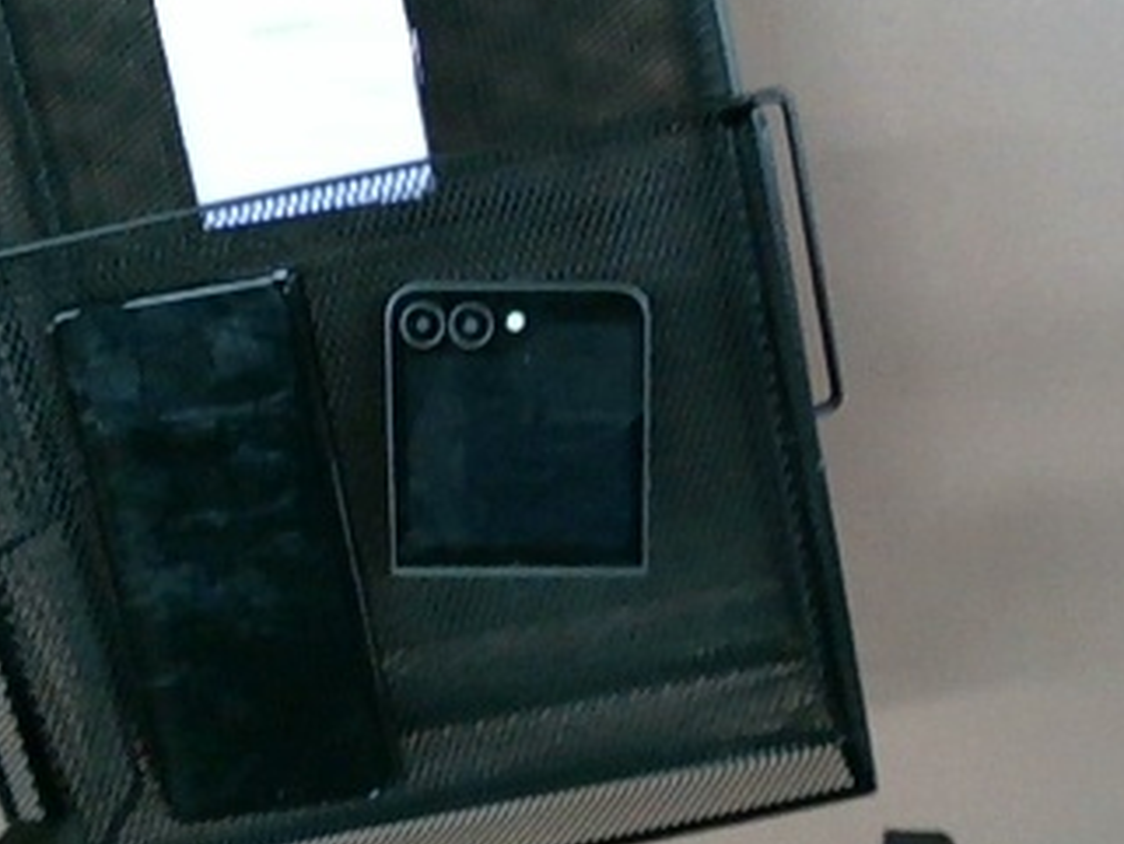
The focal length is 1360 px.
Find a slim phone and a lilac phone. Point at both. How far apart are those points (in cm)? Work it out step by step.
Slim phone: at (215, 537), depth ~ 38.0 cm
Lilac phone: at (288, 57), depth ~ 40.4 cm
Gap in the image plane ~ 14.1 cm
Depth gap = 40.4 - 38.0 = 2.4 cm
Distance = sqrt(gap in the image plane**2 + depth gap**2) = sqrt(14.1**2 + 2.4**2) = 14.3 cm
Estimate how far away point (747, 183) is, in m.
0.373
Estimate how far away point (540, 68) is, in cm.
48.9
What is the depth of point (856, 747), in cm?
39.1
